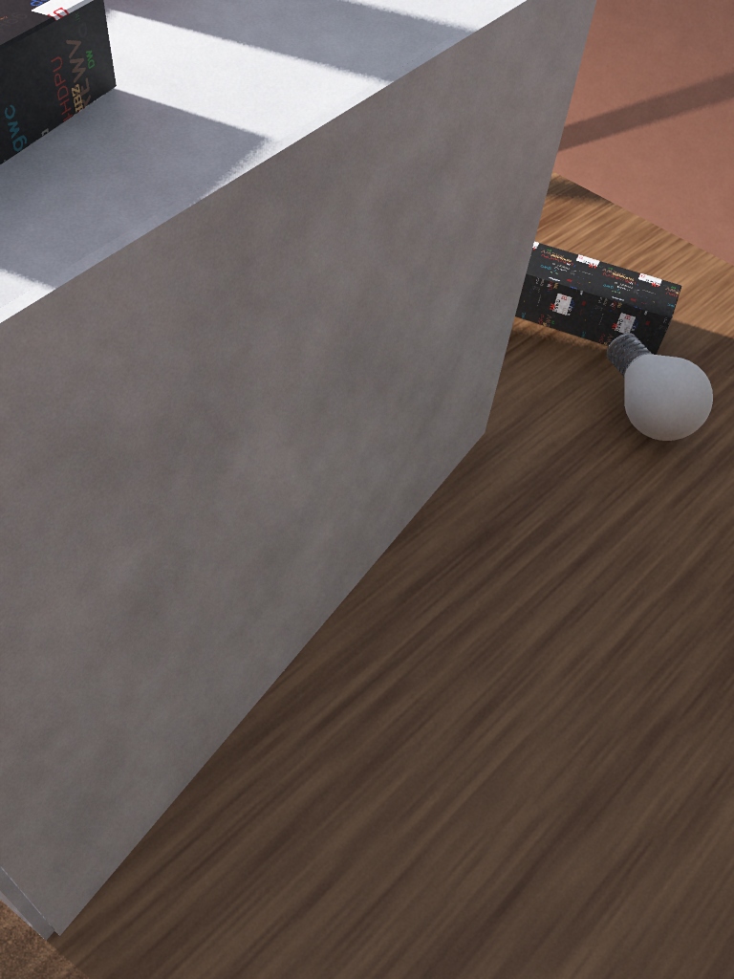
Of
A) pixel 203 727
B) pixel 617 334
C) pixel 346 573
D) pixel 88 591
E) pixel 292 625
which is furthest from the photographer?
pixel 617 334

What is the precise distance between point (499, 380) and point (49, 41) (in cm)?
45.8

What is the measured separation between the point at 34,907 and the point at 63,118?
303 millimetres

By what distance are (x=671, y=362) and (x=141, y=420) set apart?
438mm

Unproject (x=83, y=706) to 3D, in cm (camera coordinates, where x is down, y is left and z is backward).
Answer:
(7.6, 9.9, -29.4)

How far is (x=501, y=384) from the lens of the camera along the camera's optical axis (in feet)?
2.09

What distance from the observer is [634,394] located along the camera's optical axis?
585 mm

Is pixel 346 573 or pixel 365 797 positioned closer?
pixel 365 797

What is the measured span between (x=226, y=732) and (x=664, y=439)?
0.36m

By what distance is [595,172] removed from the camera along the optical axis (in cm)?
216.4

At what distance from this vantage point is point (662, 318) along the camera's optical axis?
2.094 ft

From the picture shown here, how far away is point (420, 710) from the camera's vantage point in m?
0.46

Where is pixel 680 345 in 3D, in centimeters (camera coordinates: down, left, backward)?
(-11.7, -25.4, -68.2)

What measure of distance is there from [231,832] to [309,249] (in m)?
0.28

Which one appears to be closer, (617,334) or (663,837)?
(663,837)

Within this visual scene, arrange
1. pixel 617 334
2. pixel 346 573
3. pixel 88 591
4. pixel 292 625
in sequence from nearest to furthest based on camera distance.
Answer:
pixel 88 591
pixel 292 625
pixel 346 573
pixel 617 334

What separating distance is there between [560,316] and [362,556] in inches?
11.72

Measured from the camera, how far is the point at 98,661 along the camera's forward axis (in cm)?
28.8

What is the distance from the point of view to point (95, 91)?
0.24 meters

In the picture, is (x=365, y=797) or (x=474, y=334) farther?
(x=474, y=334)

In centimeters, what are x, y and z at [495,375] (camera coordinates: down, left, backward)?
(-7.5, -8.4, -55.1)

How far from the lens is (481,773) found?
1.442 feet

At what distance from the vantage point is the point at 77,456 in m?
0.23
